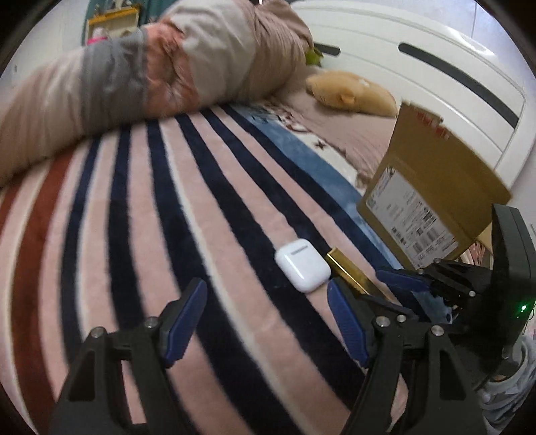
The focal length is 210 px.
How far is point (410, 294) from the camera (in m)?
0.204
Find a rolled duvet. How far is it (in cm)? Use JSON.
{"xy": [134, 84], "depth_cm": 27.4}
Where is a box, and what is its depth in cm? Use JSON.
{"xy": [432, 187], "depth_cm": 16.4}
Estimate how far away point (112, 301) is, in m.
0.136
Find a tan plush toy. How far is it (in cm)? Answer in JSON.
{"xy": [351, 94], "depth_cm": 37.1}
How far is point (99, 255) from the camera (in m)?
0.160
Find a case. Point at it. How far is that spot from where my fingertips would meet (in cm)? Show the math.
Where the fingertips would meet: pixel (267, 279), depth ≈ 13.1 cm
Case: pixel (303, 264), depth ≈ 19.0 cm
Ahead = object depth - fingertip depth = 19.0 - 13.1 = 5.9 cm
Right of the fingertips ≈ 3.4 cm
Down from the fingertips ≈ 0.1 cm
Distance = √(ahead² + right² + down²) = √(5.9² + 3.4² + 0.1²) = 6.8 cm
